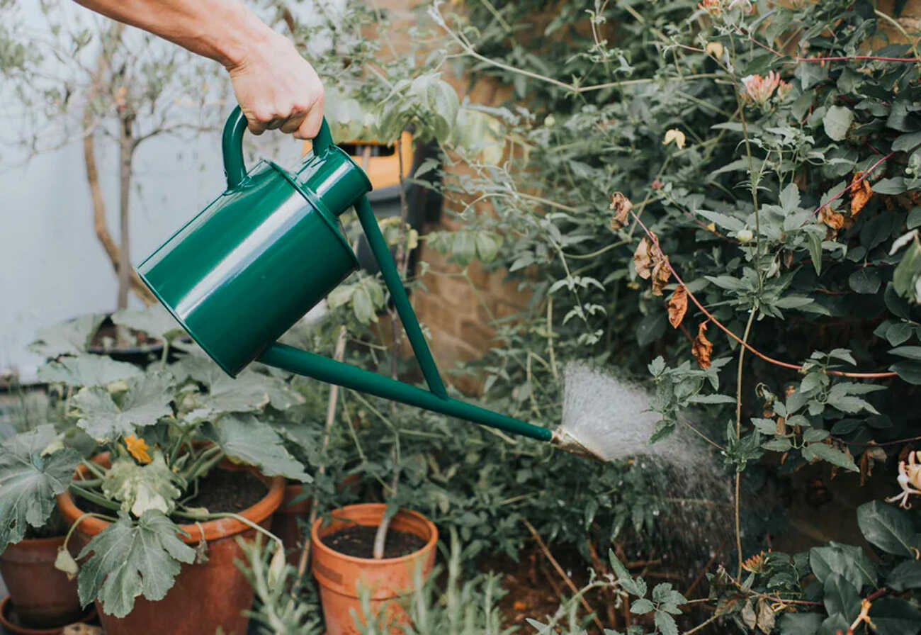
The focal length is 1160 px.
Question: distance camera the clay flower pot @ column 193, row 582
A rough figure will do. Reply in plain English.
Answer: Depth: 1.5 m.

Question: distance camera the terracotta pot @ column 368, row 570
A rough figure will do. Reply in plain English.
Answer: Depth: 1.5 m.

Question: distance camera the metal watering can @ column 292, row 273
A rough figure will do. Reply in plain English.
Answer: Depth: 1.1 m.

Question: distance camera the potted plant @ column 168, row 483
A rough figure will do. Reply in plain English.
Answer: Depth: 1.5 m.

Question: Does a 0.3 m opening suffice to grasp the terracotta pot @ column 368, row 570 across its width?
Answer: Yes.

